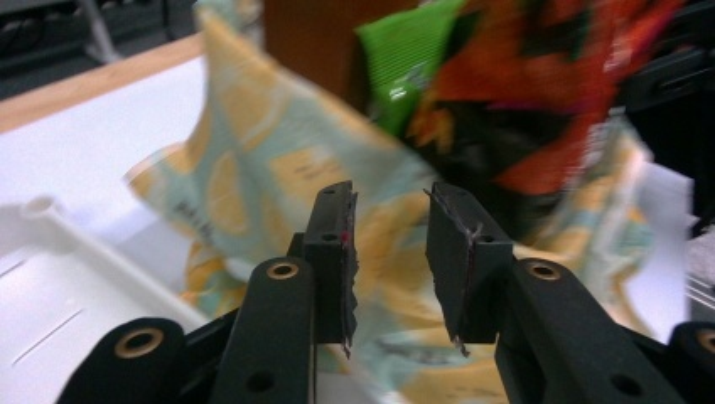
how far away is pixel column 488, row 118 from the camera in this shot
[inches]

4.4 inches.

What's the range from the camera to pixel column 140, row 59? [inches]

17.2 inches.

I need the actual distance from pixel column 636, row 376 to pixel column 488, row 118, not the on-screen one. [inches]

3.1 inches.

